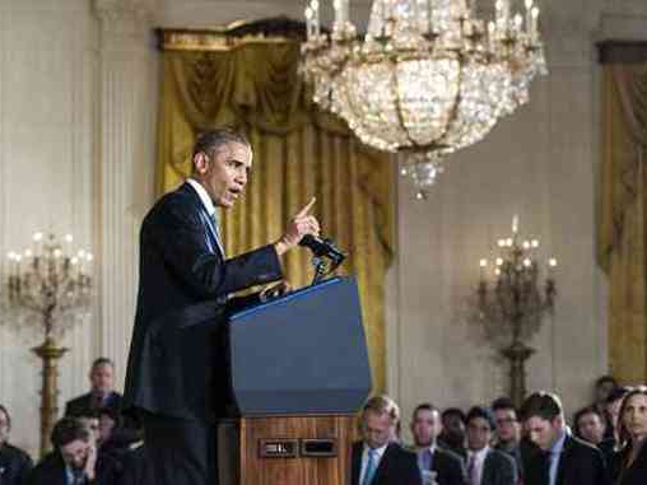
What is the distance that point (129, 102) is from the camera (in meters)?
14.5

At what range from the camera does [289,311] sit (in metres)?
4.24

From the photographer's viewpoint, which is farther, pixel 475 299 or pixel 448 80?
pixel 475 299

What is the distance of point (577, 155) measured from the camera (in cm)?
1542

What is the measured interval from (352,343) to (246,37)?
415 inches

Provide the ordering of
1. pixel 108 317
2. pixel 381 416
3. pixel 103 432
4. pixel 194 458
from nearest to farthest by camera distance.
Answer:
1. pixel 194 458
2. pixel 381 416
3. pixel 103 432
4. pixel 108 317

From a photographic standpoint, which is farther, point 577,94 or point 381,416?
point 577,94

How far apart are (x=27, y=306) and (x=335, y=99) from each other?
11.8 ft

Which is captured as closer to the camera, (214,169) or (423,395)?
(214,169)

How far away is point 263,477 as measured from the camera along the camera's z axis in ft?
13.8

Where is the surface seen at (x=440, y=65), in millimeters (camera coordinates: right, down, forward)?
(757, -1150, 11229)

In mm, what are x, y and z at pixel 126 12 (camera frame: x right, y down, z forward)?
(-1643, -1925, 14384)

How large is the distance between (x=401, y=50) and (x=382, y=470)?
2.91 m

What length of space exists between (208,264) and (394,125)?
7.20 m

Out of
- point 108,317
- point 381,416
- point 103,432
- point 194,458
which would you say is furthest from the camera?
point 108,317

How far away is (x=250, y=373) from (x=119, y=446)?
747cm

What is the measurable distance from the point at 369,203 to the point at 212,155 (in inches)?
416

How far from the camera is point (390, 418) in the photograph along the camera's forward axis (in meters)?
9.88

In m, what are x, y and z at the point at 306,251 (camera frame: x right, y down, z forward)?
(-0.15, 0.08, 15.10)

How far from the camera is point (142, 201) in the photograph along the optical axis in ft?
47.6

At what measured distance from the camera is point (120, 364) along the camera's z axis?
14422 mm

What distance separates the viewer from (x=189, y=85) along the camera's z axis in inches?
570

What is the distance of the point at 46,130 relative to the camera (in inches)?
565
